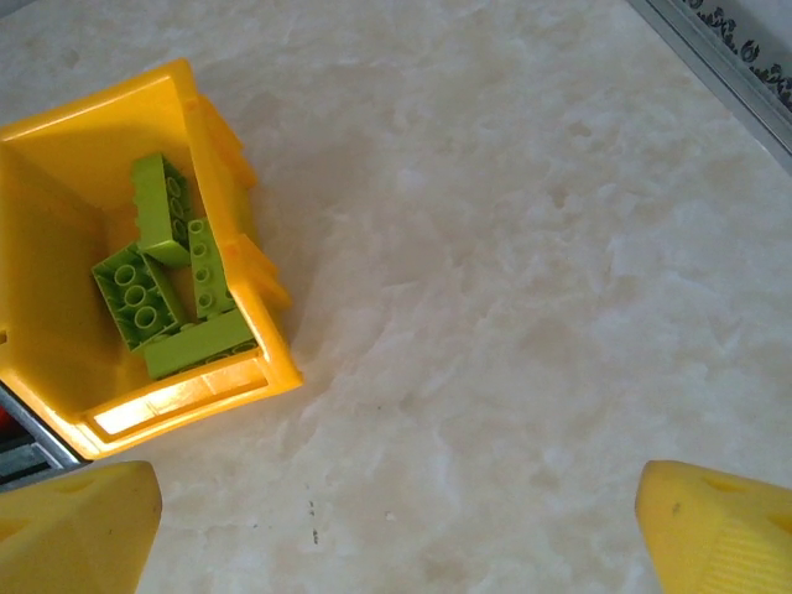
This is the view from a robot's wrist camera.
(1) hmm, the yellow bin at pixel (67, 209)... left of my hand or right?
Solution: My answer: left.
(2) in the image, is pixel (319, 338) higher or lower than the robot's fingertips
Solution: Pixel (319, 338) is higher in the image.
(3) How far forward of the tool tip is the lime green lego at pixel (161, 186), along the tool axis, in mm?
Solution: About 223mm along the axis.
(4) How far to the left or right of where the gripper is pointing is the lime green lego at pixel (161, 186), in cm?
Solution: Probably 14.0cm to the left.
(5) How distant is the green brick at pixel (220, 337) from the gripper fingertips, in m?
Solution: 0.186m.
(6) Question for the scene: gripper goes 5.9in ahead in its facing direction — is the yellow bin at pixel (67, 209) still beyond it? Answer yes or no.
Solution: yes
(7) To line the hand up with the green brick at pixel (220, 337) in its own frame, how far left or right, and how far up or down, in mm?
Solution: The gripper should go 92mm to the left and 55mm down.
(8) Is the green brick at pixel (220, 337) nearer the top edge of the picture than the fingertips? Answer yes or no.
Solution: Yes.
